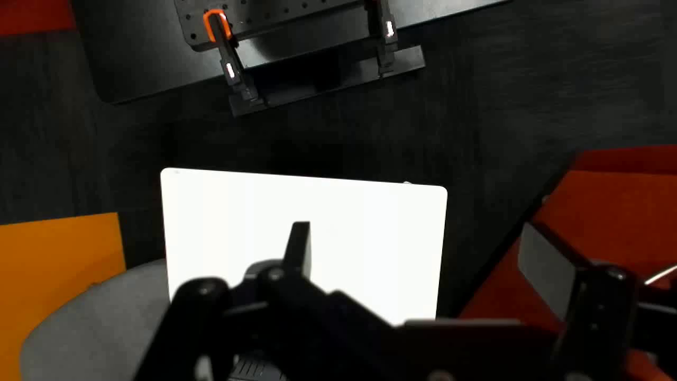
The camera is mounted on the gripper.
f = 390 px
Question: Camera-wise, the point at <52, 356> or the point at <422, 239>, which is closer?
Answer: The point at <422, 239>.

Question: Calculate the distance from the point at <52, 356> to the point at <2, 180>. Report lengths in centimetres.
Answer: 78cm.

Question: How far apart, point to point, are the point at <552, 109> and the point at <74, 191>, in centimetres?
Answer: 164cm.

